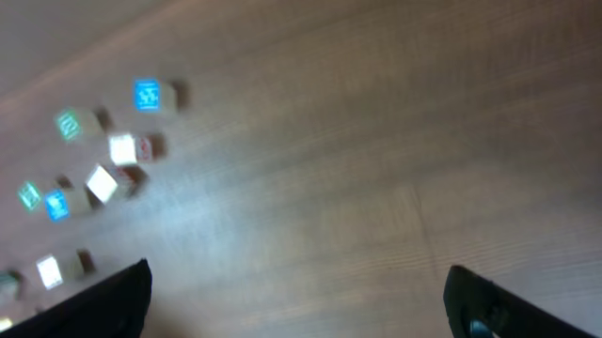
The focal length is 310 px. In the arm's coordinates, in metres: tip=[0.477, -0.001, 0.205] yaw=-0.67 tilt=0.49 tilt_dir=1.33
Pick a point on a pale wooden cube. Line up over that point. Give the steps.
Pale wooden cube: at (109, 183)
Going straight down, the gripper lands at: (345, 205)
Gap right in the picture ≈ -0.261 m
Gap up in the picture ≈ 0.017 m
Picture right, in the arm's axes = (cos(yaw), sin(yaw)) = (cos(-0.67), sin(-0.67)) = (0.784, -0.621)
Picture up, in the arm's axes = (-sin(yaw), cos(yaw)) = (0.621, 0.784)
Move = gap right · picture right + gap up · picture up = -0.261 · (0.784, -0.621) + 0.017 · (0.621, 0.784) = (-0.194, 0.175) m
Goal = tip + move = (0.477, -0.001) + (-0.194, 0.175) = (0.283, 0.174) m
Distance to move = √((-0.194)² + 0.175²) = 0.261 m
Lined up before the move (within 0.02 m)? 0.261 ≥ 0.02, so no
